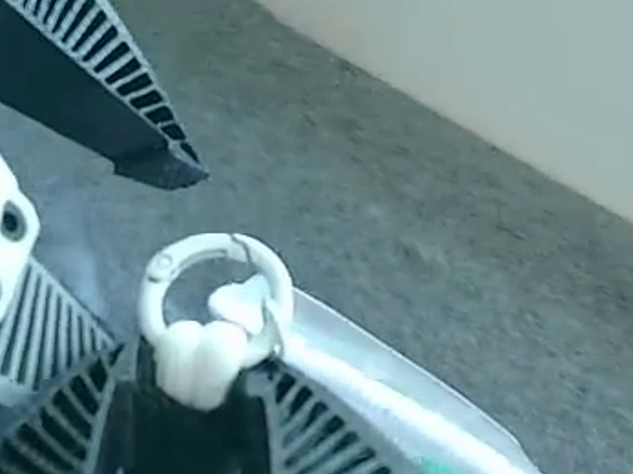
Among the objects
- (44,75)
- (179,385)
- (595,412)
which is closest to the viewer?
(179,385)

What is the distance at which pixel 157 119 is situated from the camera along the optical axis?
0.178m

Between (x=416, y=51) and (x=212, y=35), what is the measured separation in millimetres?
133

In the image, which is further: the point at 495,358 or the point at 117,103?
the point at 495,358

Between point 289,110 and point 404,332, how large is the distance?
170mm

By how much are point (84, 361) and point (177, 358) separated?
0.046ft

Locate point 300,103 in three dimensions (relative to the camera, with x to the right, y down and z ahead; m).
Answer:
(-0.010, -0.083, 0.505)

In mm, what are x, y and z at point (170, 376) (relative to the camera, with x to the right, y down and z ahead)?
(-22, 21, 123)

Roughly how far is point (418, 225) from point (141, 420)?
1.123ft

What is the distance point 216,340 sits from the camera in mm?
127

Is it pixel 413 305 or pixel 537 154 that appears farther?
pixel 537 154

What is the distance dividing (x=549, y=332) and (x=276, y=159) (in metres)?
0.168

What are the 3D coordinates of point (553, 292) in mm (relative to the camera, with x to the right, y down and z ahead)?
(123, 29, 446)

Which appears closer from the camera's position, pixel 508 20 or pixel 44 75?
pixel 44 75

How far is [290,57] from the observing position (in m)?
0.540

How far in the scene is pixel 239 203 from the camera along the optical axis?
422mm

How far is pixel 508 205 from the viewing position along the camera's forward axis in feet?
1.610

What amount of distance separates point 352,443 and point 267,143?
372 millimetres

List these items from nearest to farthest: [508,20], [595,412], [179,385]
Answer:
[179,385] < [595,412] < [508,20]

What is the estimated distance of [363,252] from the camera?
0.423 metres

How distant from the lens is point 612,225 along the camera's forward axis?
1.653 feet

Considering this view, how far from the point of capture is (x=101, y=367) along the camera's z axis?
120 mm

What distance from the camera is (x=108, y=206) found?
1.285 feet
